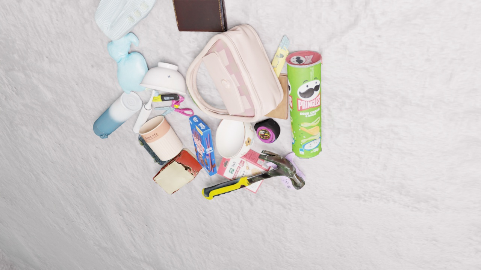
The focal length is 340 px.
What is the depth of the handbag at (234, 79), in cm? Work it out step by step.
Opposite edges: (214, 35), (255, 122)
Real size parallel to the image plane ~ 21.5 cm
Size in pixels = sqrt((255 - 214)**2 + (122 - 35)**2) = 96 px
Distance = focal length * real size / size in pixels = 340 * 21.5 / 96 = 76.1 cm
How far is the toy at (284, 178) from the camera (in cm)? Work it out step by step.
Opposite edges: (291, 152), (303, 178)
Real size parallel to the image plane ~ 7.7 cm
Size in pixels = sqrt((303 - 291)**2 + (178 - 152)**2) = 29 px
Distance = focal length * real size / size in pixels = 340 * 7.7 / 29 = 90.3 cm
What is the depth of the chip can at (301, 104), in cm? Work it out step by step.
Opposite edges: (304, 50), (303, 158)
Real size parallel to the image plane ~ 23.3 cm
Size in pixels = sqrt((304 - 303)**2 + (158 - 50)**2) = 108 px
Distance = focal length * real size / size in pixels = 340 * 23.3 / 108 = 73.4 cm
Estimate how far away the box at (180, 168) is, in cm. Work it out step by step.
Opposite edges: (159, 185), (194, 155)
Real size parallel to the image plane ~ 14.4 cm
Size in pixels = sqrt((194 - 159)**2 + (185 - 155)**2) = 46 px
Distance = focal length * real size / size in pixels = 340 * 14.4 / 46 = 106.4 cm
